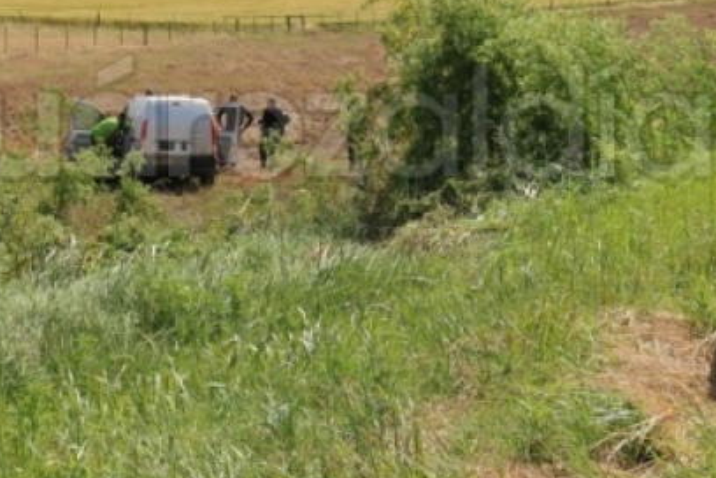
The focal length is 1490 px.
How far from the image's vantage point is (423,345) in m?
6.47

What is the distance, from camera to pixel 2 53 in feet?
158

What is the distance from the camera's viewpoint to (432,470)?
4.55 metres

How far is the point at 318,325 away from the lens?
7002 millimetres

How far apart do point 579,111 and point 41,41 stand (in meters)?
45.0

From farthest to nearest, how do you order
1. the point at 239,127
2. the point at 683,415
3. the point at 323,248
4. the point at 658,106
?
the point at 239,127, the point at 658,106, the point at 323,248, the point at 683,415

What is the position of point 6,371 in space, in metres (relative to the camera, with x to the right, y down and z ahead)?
(-1.57, 0.60, 6.58)

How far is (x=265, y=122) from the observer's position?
23100mm

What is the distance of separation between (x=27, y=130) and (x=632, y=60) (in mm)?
12292

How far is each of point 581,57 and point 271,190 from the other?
10.4 ft

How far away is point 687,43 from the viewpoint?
15315mm

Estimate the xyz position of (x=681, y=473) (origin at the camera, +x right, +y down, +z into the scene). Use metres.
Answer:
(0.91, 0.66, 4.45)

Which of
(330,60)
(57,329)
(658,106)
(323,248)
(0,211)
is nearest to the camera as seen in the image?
(57,329)

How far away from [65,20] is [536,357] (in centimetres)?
6105

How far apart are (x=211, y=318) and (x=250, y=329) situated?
0.26 meters

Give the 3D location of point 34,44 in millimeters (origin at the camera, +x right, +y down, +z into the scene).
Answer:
(-11789, -7057, 53173)

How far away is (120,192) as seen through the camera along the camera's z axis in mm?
13793

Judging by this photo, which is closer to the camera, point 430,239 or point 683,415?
point 683,415

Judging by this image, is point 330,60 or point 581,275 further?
point 330,60

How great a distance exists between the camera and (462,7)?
14093 millimetres

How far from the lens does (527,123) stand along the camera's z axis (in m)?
13.6

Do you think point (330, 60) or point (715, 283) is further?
point (330, 60)

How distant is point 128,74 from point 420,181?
26.4 m
